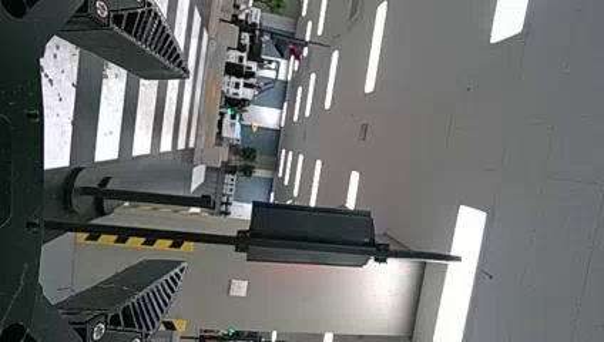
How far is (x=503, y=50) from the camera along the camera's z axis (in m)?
2.09

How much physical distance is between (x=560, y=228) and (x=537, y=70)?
928 millimetres

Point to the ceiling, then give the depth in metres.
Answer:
(540, 143), 1.733 metres

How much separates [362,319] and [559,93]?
6.995ft

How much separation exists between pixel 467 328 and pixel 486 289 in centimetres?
32.9

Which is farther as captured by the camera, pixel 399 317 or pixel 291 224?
pixel 399 317

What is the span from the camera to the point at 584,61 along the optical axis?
1551 millimetres

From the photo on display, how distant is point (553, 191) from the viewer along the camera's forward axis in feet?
5.33

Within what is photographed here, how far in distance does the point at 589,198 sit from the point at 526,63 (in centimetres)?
91.6

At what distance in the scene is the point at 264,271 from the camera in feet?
7.94

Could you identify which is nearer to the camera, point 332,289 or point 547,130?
point 547,130

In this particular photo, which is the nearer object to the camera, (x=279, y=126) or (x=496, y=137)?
(x=496, y=137)

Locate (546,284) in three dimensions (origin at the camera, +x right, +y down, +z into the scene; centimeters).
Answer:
(128.3, 60.6, 160.9)

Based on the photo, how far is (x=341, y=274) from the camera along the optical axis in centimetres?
253.4

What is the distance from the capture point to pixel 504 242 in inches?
74.48

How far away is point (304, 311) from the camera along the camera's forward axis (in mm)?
2502

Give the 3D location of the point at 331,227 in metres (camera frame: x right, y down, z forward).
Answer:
(0.156, 0.318, 1.692)

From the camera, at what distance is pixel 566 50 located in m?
1.66
